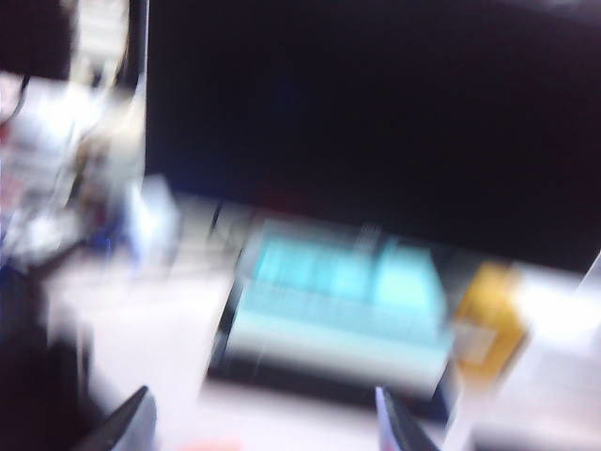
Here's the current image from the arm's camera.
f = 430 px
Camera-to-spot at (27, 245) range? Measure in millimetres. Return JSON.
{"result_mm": 668}
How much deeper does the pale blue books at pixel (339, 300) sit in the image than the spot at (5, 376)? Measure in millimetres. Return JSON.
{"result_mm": 432}
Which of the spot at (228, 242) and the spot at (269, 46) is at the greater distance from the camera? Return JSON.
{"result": "spot at (228, 242)"}
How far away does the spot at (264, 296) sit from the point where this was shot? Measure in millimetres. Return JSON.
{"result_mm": 537}
